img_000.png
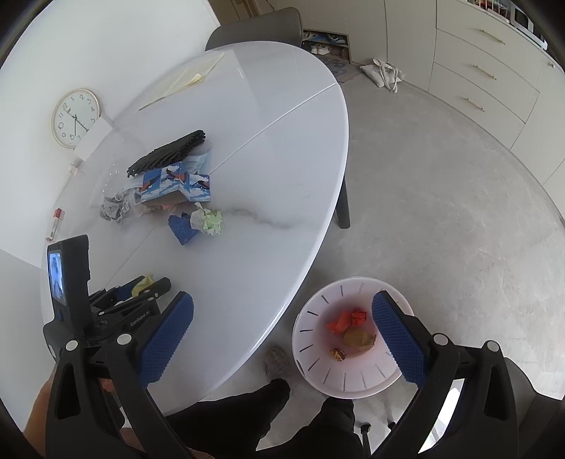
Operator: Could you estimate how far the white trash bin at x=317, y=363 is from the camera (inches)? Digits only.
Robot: 17.4
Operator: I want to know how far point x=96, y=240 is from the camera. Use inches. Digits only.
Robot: 13.9
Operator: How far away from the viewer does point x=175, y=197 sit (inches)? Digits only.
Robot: 10.2
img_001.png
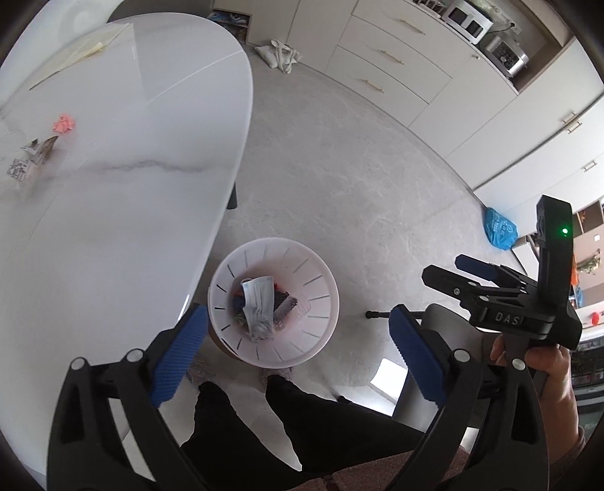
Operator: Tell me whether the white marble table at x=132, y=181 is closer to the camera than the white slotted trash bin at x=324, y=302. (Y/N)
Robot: Y
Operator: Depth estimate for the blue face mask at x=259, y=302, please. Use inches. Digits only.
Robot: 21.7
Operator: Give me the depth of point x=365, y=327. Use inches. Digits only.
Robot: 40.0
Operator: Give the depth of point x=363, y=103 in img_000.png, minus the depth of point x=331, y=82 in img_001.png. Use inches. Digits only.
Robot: -8.4
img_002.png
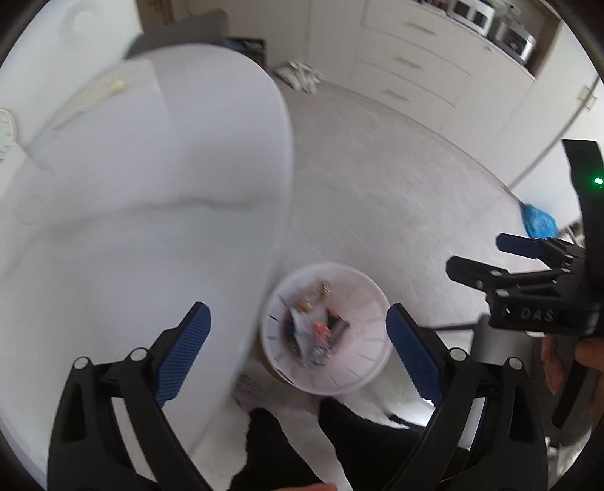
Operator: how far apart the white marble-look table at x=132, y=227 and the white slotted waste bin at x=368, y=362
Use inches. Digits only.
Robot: 17.9
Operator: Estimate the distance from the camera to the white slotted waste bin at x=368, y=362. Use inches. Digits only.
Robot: 15.9
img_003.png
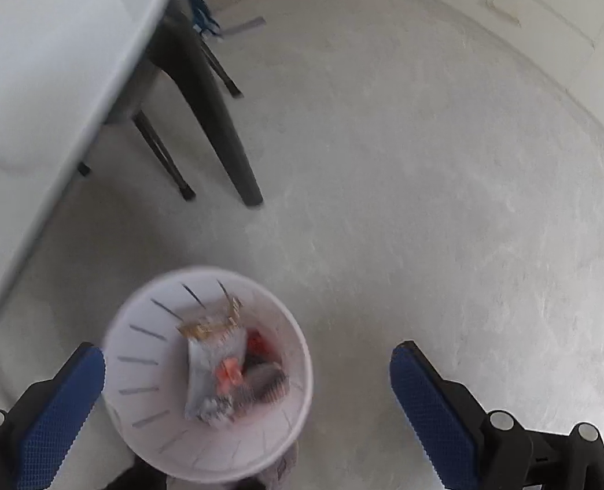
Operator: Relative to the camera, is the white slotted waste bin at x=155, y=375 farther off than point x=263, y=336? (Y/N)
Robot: N
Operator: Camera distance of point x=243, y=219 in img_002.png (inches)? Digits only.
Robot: 8.7
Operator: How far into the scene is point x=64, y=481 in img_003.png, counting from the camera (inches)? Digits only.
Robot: 28.4
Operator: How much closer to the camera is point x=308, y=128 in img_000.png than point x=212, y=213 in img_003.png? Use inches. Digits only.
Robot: 28.3
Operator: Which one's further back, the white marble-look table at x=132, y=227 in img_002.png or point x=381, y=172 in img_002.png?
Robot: point x=381, y=172 in img_002.png
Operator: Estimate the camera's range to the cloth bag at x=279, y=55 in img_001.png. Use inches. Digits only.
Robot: 54.0
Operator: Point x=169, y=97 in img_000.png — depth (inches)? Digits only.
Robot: 20.1
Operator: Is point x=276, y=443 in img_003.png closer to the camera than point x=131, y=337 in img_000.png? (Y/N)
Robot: N
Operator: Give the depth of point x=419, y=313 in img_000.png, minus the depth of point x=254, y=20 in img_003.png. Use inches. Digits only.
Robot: -21.4
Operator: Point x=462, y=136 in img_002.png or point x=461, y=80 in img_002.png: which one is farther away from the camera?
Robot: point x=462, y=136 in img_002.png
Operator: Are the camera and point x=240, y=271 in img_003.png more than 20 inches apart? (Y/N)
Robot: Y
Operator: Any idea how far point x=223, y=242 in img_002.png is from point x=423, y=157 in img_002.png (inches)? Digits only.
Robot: 59.5
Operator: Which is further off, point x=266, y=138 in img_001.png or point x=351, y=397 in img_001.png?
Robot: point x=266, y=138 in img_001.png
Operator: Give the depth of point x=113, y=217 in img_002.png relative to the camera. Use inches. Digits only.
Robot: 8.7
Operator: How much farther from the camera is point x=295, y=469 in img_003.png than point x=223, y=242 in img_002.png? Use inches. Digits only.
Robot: 22.7
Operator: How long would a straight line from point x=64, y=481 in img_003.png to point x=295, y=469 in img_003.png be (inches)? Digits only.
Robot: 28.0
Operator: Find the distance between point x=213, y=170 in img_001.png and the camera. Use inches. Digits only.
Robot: 8.8
